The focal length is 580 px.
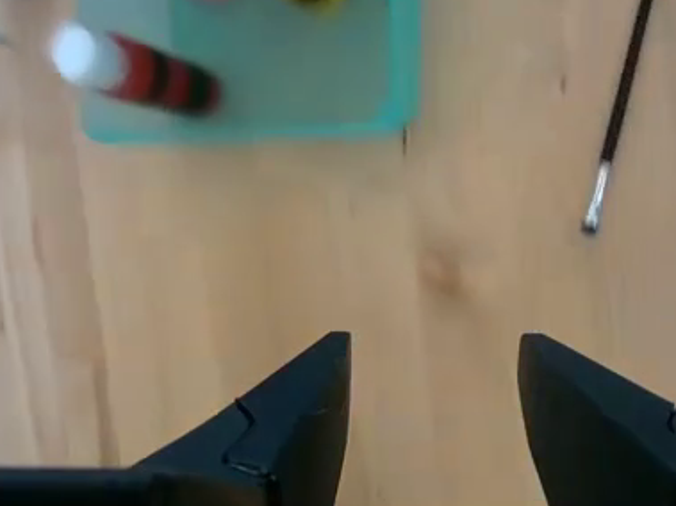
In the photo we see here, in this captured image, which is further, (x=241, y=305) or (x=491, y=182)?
(x=241, y=305)

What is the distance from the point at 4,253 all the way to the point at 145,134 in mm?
158

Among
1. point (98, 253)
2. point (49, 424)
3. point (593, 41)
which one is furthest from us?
point (49, 424)

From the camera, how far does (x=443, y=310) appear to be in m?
0.323

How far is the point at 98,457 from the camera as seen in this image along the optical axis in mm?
430

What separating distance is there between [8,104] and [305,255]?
26.4 centimetres

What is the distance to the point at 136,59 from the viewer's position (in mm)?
305

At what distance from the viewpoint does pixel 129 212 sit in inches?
15.94

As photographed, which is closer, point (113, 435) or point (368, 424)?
point (368, 424)

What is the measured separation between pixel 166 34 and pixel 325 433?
0.362 m

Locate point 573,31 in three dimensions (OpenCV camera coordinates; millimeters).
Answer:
(121, -114, 287)

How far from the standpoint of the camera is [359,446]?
34.9 centimetres

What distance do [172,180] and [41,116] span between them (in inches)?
4.79

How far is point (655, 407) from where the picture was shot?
0.071 meters

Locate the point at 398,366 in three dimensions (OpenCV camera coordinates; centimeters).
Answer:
(3.6, 6.6, 33.6)

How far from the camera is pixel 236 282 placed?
0.375 metres

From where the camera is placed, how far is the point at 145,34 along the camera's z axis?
0.390 metres

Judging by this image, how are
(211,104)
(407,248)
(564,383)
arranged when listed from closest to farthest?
(564,383) < (407,248) < (211,104)

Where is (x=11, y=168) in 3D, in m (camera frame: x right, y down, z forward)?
(-0.241, -0.063, 0.444)

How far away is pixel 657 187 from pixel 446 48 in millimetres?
132

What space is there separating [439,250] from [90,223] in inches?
9.89

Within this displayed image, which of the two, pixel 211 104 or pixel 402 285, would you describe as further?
pixel 211 104

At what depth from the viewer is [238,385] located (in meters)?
0.380
